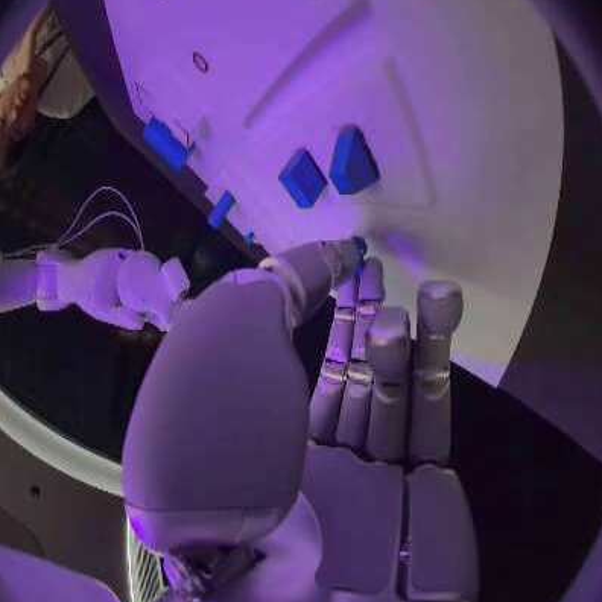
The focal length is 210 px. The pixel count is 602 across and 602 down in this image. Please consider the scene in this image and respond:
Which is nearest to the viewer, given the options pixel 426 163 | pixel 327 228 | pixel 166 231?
pixel 426 163

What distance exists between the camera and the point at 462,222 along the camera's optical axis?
7.3cm

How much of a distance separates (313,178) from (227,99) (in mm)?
70

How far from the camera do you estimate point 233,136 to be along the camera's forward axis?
0.448 ft

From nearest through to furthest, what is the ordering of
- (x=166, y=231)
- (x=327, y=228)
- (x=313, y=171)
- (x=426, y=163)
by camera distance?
1. (x=426, y=163)
2. (x=313, y=171)
3. (x=327, y=228)
4. (x=166, y=231)

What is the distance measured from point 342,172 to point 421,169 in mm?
31

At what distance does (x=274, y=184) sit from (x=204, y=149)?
0.106m

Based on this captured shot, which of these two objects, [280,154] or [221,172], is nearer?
[280,154]

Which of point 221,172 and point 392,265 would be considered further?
point 221,172

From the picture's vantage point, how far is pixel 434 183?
7.0 centimetres

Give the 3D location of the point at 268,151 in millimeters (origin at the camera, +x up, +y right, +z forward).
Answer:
(80, -21, 126)

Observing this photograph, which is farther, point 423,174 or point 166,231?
point 166,231

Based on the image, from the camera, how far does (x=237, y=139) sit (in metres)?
0.136

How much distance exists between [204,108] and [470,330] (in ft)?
0.779

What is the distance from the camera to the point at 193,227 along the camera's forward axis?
74.4cm

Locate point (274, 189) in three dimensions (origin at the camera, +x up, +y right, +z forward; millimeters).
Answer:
(75, -22, 165)

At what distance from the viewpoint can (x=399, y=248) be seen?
12.1 cm

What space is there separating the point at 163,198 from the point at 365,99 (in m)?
0.812

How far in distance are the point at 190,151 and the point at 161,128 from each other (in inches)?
1.62

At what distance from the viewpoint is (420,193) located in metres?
0.074

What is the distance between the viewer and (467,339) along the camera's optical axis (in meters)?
0.136

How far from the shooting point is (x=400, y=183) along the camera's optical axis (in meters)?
0.077

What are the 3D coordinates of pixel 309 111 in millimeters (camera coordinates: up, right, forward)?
(67, 4, 79)
